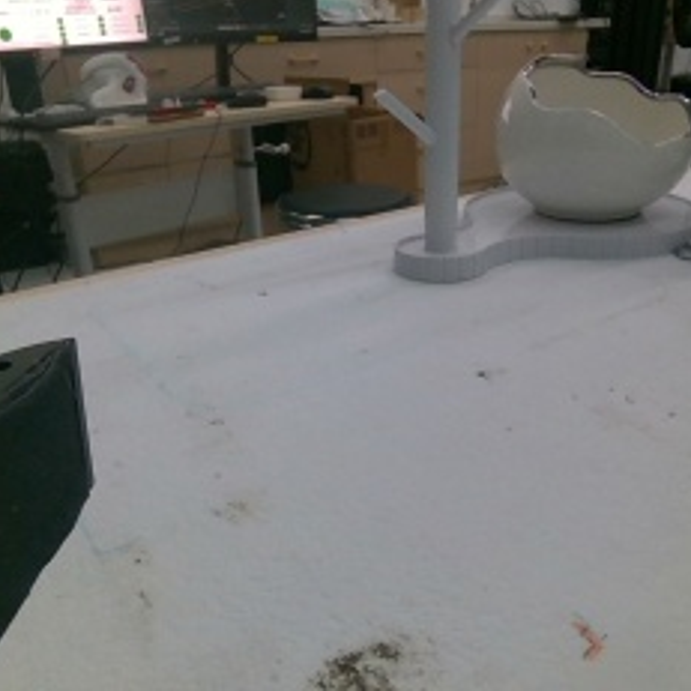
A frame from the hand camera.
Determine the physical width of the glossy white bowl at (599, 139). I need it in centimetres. From the image, the width of the glossy white bowl at (599, 139) is estimated at 12.3 cm.
